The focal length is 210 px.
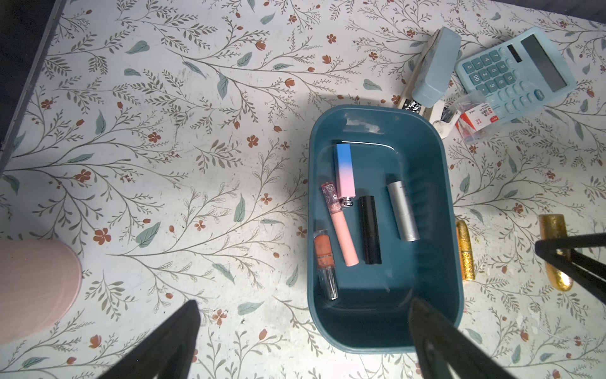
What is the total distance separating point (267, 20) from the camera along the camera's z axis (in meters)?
0.34

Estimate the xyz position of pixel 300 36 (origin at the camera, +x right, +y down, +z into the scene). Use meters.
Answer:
(-0.003, -0.232, 0.344)

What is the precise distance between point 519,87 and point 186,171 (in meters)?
0.53

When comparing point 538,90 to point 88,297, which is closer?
point 88,297

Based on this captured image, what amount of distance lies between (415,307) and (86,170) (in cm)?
36.8

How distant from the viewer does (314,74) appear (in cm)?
33.2

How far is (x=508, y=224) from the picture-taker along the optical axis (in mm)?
318

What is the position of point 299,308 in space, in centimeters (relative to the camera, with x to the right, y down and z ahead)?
(-0.4, 13.7, 26.0)

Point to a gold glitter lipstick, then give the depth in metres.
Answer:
[553,227], 0.211 metres

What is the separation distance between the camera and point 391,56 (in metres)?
0.36

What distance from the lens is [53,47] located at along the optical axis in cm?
29.0

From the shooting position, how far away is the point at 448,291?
9.16 inches

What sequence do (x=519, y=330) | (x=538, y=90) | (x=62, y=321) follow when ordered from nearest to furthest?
1. (x=62, y=321)
2. (x=519, y=330)
3. (x=538, y=90)

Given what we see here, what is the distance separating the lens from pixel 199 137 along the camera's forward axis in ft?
0.95

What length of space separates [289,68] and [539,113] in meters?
0.44

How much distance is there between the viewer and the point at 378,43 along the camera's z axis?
1.182ft

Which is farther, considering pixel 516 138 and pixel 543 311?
pixel 516 138

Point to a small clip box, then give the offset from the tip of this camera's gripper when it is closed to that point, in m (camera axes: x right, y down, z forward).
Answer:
(475, 116), offset (0.262, -0.154, 0.226)

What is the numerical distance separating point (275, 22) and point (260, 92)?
0.12m
